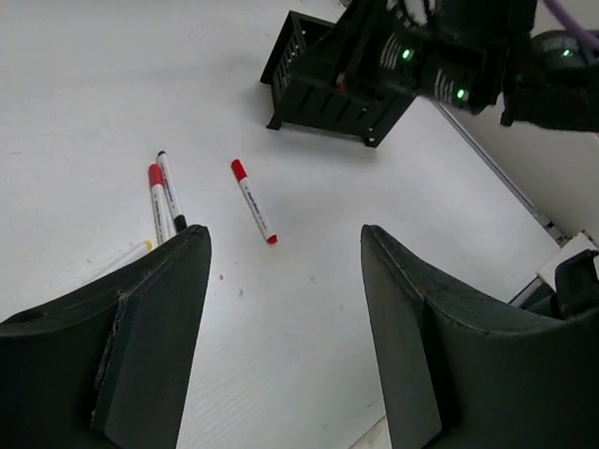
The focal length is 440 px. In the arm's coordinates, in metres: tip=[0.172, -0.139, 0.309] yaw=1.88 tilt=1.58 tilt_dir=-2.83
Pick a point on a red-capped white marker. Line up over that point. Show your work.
Red-capped white marker: at (241, 175)
Spot straight below the gripper: (155, 421)
Offset right in the image ≈ 0.050 m
Offset up in the image ≈ 0.286 m
Image right, in the arm's axes = (cos(yaw), sin(yaw)) = (cos(1.88), sin(1.88)) = (-0.304, 0.953)
Image up, in the arm's axes = (-sin(yaw), cos(yaw)) = (-0.953, -0.304)
Move = offset right * image right + offset up * image up = 0.050 * (-0.304, 0.953) + 0.286 * (-0.953, -0.304) = (-0.288, -0.039) m
Target = tip + move = (0.172, -0.139) + (-0.288, -0.039) = (-0.116, -0.178) m
Length of the move = sqrt((-0.288)^2 + (-0.039)^2) = 0.291 m
Lined up before the move (within 0.02 m)? 0.291 >= 0.02, so no
